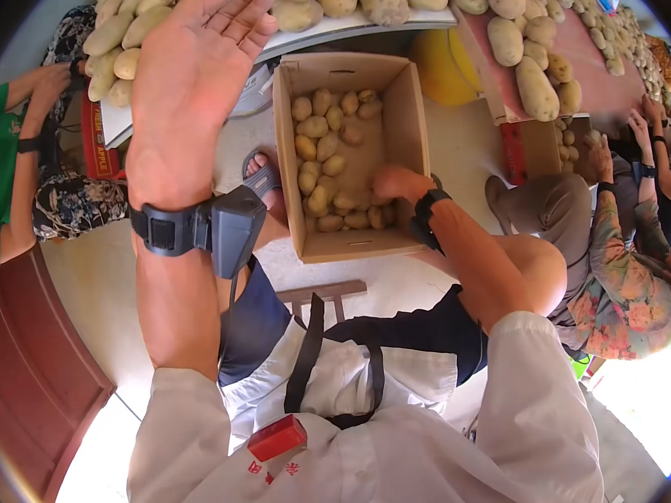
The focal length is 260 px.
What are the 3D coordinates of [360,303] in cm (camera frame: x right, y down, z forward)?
(7.6, 16.1, 78.6)

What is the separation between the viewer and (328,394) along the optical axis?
32.2cm

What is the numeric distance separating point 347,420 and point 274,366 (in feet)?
0.45

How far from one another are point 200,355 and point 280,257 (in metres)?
0.52

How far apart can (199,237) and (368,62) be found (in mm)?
523

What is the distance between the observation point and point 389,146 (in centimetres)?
63.8

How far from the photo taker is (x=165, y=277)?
0.17 metres

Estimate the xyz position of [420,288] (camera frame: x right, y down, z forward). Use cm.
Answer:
(27.4, 12.0, 79.3)

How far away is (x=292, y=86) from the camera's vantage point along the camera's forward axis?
0.53 metres

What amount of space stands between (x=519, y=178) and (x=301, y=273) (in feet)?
2.50

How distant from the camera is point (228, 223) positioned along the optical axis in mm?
153

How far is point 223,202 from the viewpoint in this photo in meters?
0.15

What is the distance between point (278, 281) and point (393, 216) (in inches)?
15.09

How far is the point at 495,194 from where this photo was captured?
0.71 meters

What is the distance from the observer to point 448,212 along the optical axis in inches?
13.43

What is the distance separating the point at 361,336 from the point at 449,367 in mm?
157

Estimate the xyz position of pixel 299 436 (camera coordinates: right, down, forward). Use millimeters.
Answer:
(-34, 171, 192)

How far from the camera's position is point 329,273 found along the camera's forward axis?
30.57 inches
